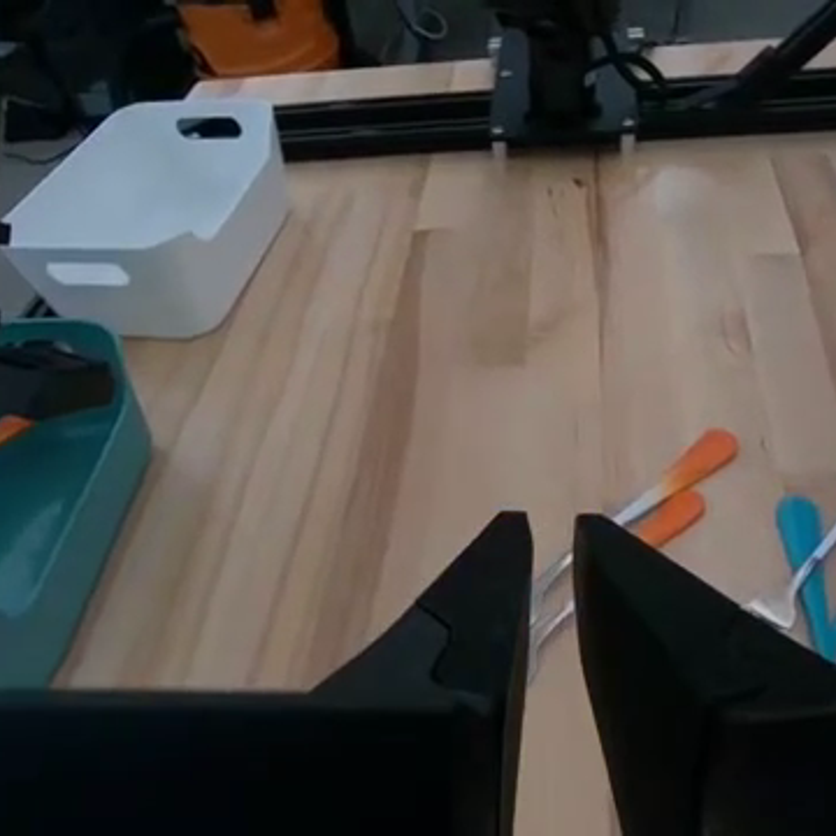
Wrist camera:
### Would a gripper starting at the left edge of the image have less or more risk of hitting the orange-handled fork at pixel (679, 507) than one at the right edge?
Less

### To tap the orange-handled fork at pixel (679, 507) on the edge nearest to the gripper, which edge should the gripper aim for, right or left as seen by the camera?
Left

